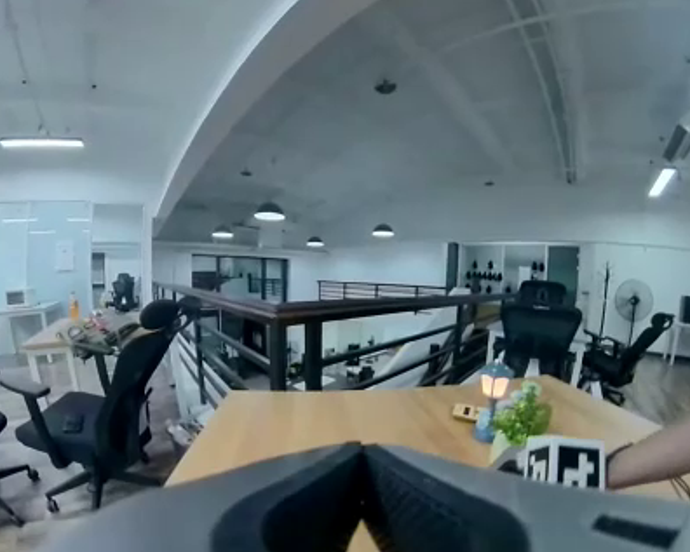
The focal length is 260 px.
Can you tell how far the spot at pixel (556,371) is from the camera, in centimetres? 135.3 cm
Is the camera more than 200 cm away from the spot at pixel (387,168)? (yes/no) Yes
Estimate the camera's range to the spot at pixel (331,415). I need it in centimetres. 61.5 cm
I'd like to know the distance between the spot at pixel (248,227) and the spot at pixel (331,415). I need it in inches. 256.1 in
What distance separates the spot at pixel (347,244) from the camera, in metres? 6.627 m
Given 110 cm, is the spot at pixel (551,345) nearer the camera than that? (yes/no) No
